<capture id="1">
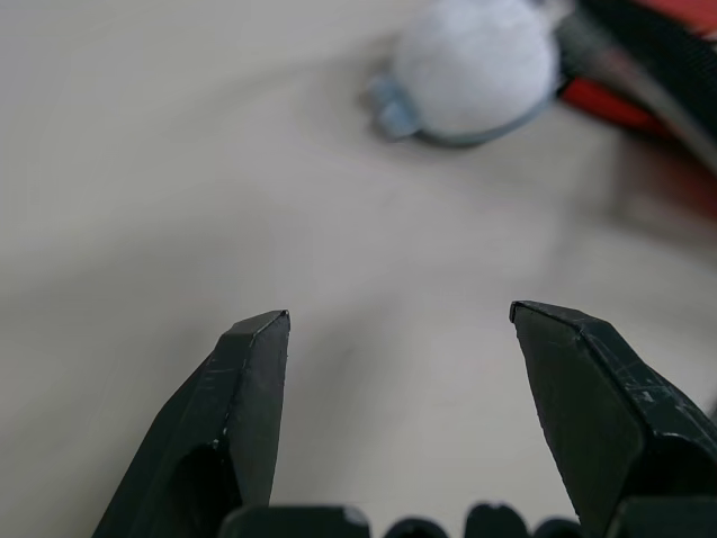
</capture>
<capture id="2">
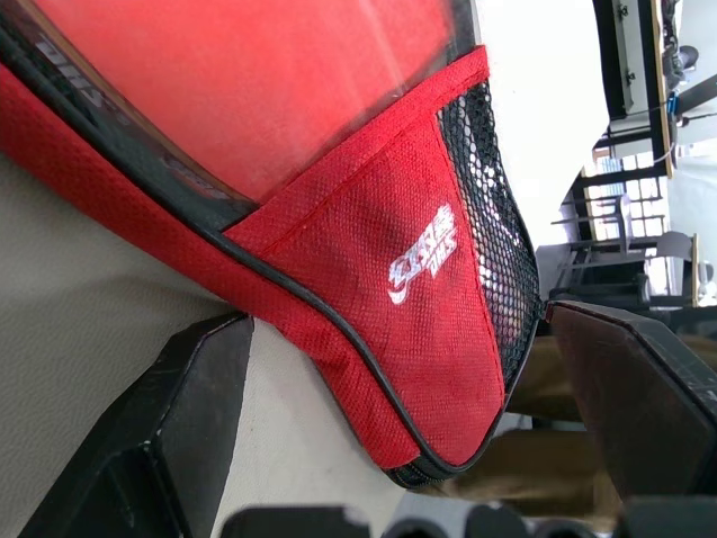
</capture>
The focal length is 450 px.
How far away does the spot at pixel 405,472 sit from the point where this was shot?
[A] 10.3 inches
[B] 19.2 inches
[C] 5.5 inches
[C] 5.5 inches
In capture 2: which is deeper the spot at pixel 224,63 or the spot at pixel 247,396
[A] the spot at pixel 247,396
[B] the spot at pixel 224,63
[A] the spot at pixel 247,396
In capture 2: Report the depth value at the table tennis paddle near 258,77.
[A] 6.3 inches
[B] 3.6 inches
[B] 3.6 inches
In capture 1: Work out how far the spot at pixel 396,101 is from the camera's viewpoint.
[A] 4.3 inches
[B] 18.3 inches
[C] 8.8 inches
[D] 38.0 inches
[C] 8.8 inches
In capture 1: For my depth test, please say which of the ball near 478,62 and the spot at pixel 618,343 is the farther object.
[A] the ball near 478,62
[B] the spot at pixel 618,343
[A] the ball near 478,62
